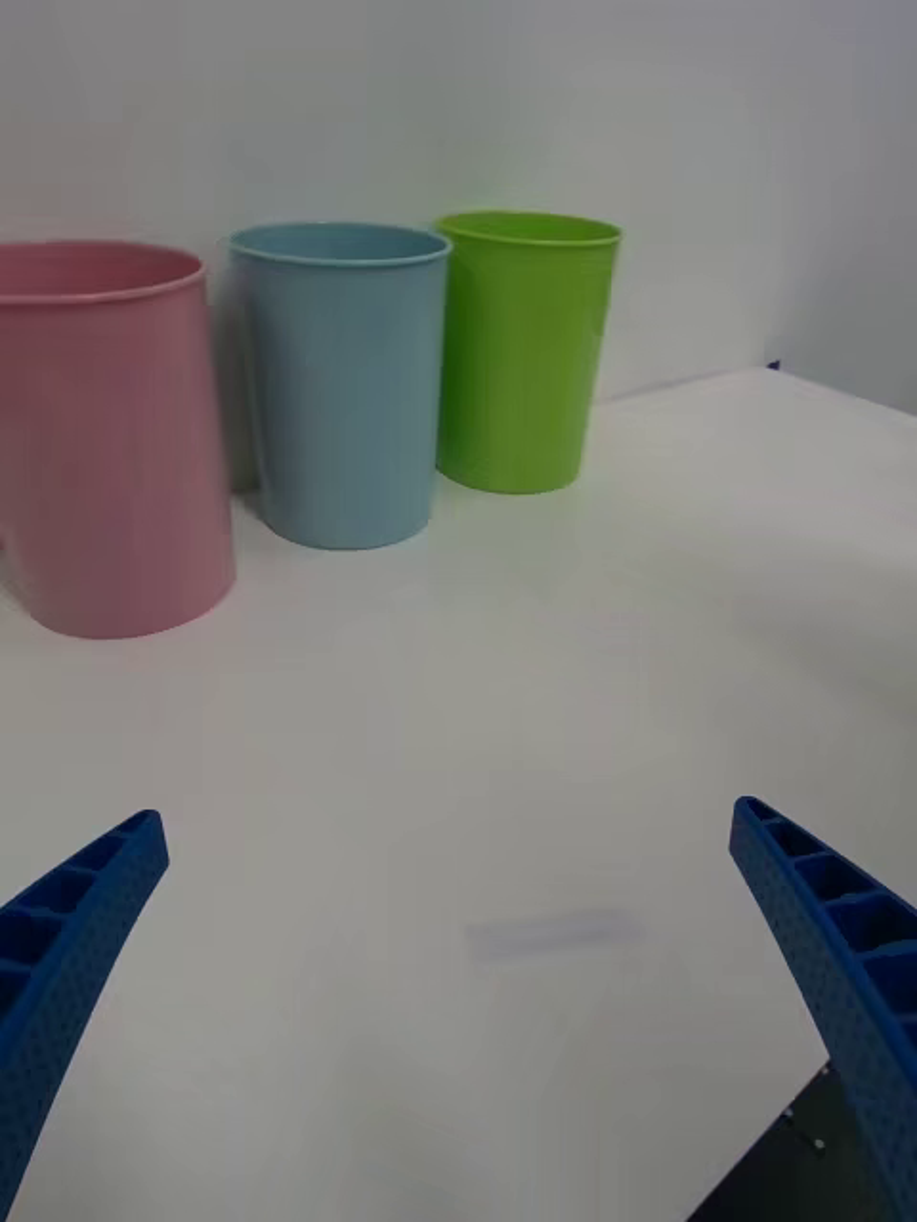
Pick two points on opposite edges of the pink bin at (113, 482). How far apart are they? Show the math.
Physical size ~ 26.7 cm
Edges: (95, 242), (123, 636)
Apparent size = sqrt((123 - 95)**2 + (636 - 242)**2) = 395 px
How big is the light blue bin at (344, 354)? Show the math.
Physical size ~ 26.3 cm
Edges: (340, 224), (340, 547)
Apparent size = 547 - 224 = 323 px
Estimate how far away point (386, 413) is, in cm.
55.8
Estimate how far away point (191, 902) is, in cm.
34.8
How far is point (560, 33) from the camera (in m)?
0.641
